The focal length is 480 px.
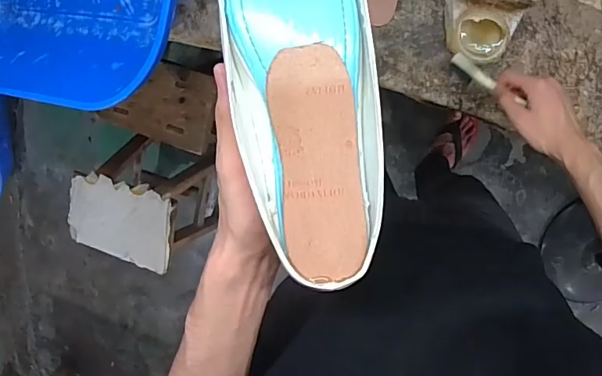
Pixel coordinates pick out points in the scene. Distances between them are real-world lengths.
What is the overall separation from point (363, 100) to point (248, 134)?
2.76 inches

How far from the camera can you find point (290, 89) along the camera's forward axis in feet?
0.894

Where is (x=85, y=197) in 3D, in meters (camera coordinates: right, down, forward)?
(-0.570, 0.021, 1.178)

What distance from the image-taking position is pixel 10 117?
5.366 ft

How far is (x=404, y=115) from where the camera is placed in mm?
1367

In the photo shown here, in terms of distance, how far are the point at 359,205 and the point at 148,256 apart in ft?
3.318

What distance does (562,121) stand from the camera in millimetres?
494

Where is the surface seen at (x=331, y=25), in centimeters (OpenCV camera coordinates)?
(1.5, -9.4, 27.0)

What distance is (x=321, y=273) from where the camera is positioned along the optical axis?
29.3 centimetres

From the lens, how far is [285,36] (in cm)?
27.0

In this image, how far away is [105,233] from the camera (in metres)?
1.192

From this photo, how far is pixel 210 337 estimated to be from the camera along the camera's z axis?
1.145 feet

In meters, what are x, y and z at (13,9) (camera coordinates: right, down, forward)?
(-0.583, -0.339, 0.778)

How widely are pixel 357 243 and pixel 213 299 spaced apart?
118 mm

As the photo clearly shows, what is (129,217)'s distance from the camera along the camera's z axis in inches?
45.50
